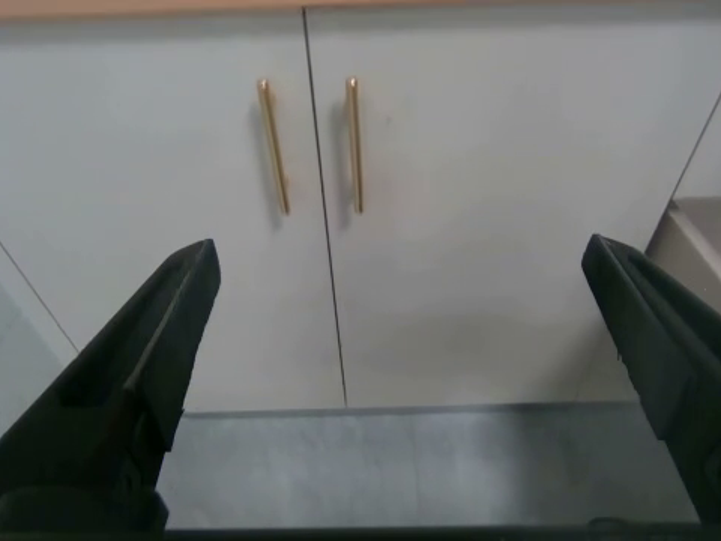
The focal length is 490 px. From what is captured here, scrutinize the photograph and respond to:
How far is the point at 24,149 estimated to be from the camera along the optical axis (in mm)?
479

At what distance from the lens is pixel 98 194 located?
0.52 metres

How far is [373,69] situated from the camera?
428mm

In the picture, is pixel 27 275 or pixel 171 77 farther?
pixel 27 275

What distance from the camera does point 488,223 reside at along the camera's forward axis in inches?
21.81

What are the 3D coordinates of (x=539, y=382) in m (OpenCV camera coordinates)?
(0.293, 0.183, 0.790)

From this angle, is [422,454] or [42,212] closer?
[42,212]

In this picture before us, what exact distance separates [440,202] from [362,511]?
21.85 inches

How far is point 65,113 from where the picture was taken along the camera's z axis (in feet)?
1.48

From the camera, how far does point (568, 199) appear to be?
535mm

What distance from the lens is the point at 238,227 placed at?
1.793 feet

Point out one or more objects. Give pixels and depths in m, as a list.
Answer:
- cabinet doors (325, 226): 0.549 m

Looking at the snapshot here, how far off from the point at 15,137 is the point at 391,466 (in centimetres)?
71.7

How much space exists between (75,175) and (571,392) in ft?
2.56

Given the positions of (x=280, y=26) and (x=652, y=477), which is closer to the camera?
(x=280, y=26)

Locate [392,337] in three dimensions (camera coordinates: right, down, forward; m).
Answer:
(0.045, 0.094, 0.691)

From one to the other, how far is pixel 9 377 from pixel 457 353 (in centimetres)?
62.5

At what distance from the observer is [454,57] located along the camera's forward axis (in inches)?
16.58
